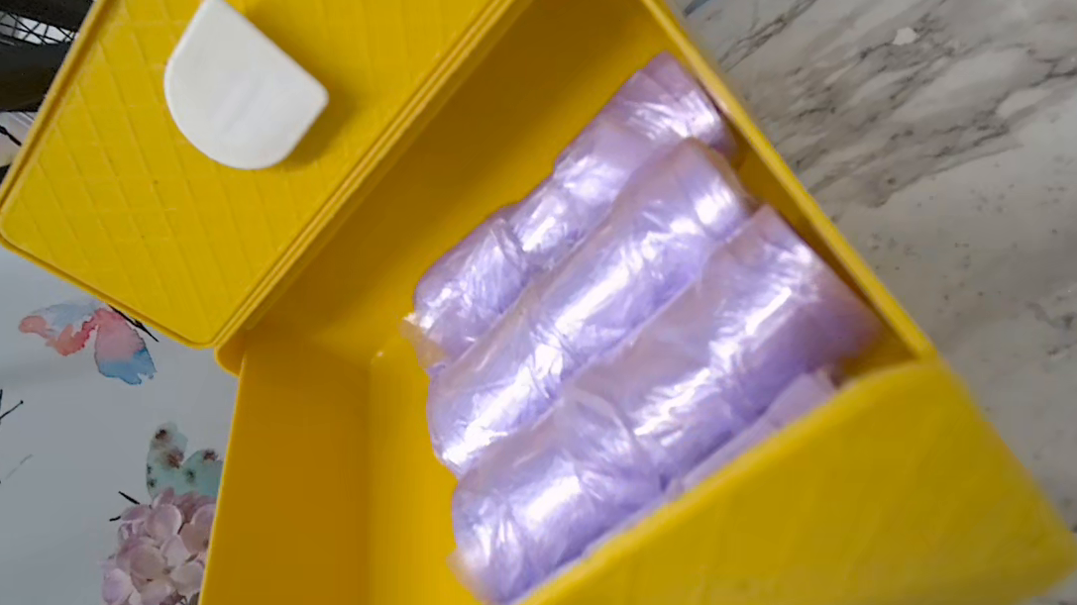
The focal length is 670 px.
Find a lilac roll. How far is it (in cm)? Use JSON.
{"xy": [680, 207], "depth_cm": 15.3}
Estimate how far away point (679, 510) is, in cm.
7.3
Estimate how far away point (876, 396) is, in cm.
6.4
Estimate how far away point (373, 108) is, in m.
0.186
